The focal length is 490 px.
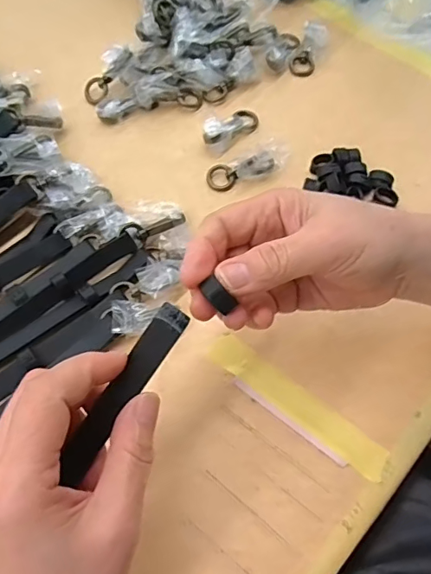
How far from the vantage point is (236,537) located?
11.57 inches

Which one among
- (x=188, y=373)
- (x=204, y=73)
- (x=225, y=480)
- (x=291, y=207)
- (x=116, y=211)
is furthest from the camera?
(x=204, y=73)

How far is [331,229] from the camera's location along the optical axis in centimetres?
25.5

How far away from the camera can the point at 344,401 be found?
1.088 feet

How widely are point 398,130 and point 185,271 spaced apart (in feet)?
0.993

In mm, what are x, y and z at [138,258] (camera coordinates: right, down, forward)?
(-60, -22, 383)

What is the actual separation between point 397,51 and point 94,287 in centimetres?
37.7

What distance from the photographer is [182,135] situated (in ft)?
1.455

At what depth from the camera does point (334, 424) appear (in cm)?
32.2

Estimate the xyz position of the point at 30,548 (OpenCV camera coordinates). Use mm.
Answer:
(-72, 103, 187)

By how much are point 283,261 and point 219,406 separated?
13.1 centimetres

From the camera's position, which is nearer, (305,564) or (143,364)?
(143,364)

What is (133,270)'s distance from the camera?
0.374 meters

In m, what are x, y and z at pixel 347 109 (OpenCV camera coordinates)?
(0.122, -0.164, 0.466)

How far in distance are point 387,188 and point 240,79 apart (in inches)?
6.71

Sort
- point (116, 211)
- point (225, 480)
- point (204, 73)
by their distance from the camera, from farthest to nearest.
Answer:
point (204, 73) > point (116, 211) > point (225, 480)

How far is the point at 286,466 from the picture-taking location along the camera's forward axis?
31.4 centimetres

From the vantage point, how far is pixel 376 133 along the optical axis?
1.476 ft

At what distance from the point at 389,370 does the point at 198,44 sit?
1.087 feet

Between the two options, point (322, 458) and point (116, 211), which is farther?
point (116, 211)

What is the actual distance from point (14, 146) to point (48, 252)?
8.9 cm

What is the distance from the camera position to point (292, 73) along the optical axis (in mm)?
483
